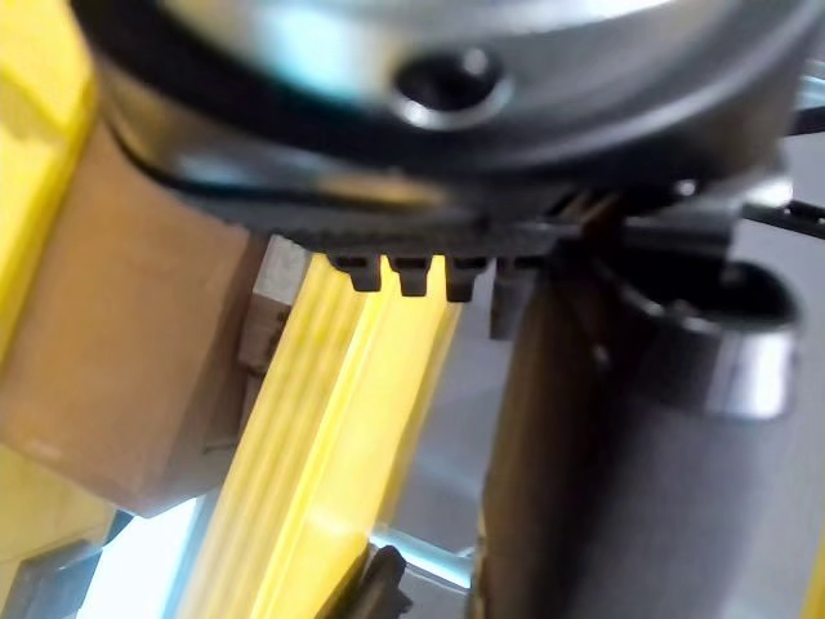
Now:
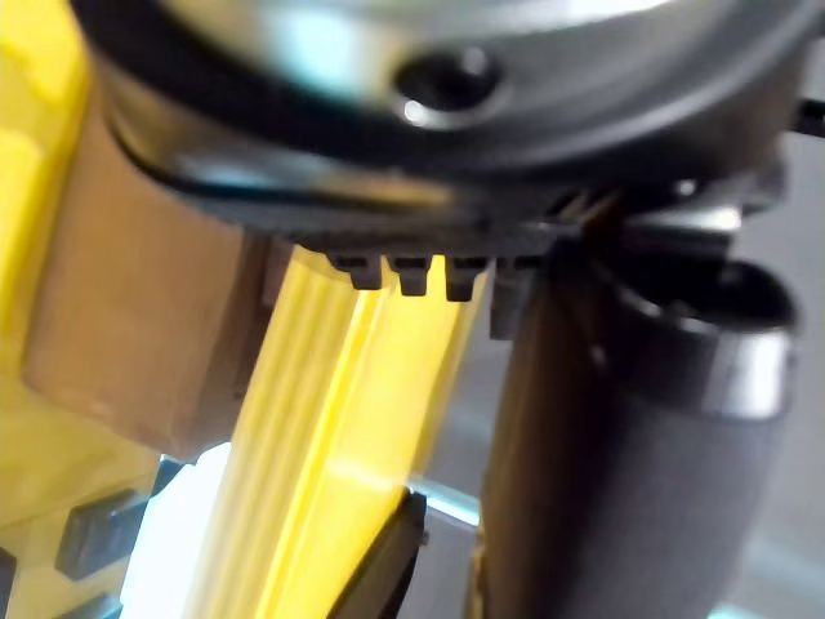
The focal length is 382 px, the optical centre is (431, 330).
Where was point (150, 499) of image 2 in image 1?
[102, 549]
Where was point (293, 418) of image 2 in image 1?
[274, 494]
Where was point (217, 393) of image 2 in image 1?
[187, 449]
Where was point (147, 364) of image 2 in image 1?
[119, 418]
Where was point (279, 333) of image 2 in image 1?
[266, 420]
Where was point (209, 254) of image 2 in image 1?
[191, 316]
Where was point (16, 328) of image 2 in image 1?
out of view
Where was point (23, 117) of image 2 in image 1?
[16, 179]
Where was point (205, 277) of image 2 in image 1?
[185, 337]
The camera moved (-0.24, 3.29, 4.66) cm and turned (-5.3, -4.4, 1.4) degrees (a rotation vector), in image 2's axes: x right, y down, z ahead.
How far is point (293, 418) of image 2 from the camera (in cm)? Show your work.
In image 1: (274, 494)
Lens distortion: small
With the camera's turn undone = (274, 494) rotated by (5.3, 4.4, -1.4) degrees = (315, 453)
Shift in y = 453 - 418 = 35 px
Pixels from centre = 453 - 330 = 123 px
Depth = (focal length * move down - pixels from centre * move ahead) / shift = (382 * 3.29 - 123 * 4.66) / 35 = (1256.78 - 573.18) / 35 = 683.6 / 35 = 19.5 cm
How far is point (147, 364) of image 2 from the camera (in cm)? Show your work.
In image 1: (119, 418)
Lens distortion: small
With the camera's turn undone = (119, 418) rotated by (5.3, 4.4, -1.4) degrees = (171, 384)
Shift in x = 171 - 147 = 24 px
Pixels from centre = 171 - 431 = -260 px
Depth = (focal length * move right - pixels from centre * move ahead) / shift = (382 * (-0.24) - (-260) * 4.66) / 24 = (-91.68 - (-1211.6)) / 24 = 1119.92 / 24 = 46.7 cm
